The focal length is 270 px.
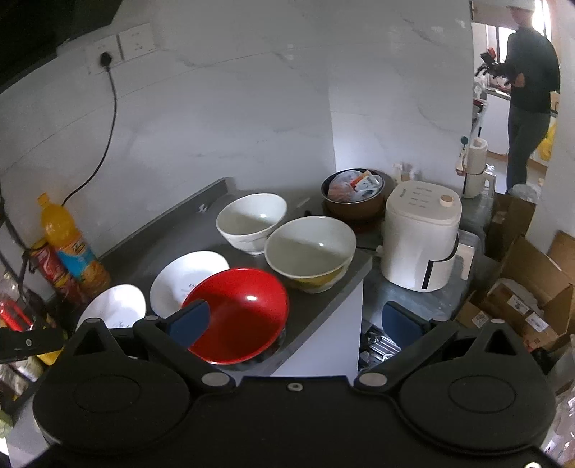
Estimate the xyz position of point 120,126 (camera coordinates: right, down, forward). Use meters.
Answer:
(-0.418, -0.268, 0.498)

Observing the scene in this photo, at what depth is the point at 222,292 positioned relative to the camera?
0.42 meters

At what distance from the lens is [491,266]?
0.80m

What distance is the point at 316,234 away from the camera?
49.4 centimetres

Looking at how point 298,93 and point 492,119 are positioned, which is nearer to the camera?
point 298,93

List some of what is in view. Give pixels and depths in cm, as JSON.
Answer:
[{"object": "red bowl", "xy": [239, 311], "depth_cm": 41.5}]

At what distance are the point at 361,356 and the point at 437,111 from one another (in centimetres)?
86.2

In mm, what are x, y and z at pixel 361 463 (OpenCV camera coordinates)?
(11, 38, 32)

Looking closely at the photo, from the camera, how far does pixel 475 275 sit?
0.79 metres

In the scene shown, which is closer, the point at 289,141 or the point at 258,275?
the point at 258,275

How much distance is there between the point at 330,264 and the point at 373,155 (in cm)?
68.2

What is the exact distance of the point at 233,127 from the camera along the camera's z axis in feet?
2.41

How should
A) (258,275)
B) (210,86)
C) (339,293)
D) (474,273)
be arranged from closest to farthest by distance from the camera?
(258,275) < (339,293) < (210,86) < (474,273)

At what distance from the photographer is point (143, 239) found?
635 mm

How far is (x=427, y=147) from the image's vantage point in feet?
2.66

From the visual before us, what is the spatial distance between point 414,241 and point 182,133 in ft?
2.14

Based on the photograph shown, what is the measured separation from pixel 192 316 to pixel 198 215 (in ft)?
2.15

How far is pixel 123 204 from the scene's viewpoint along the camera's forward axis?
57.7cm
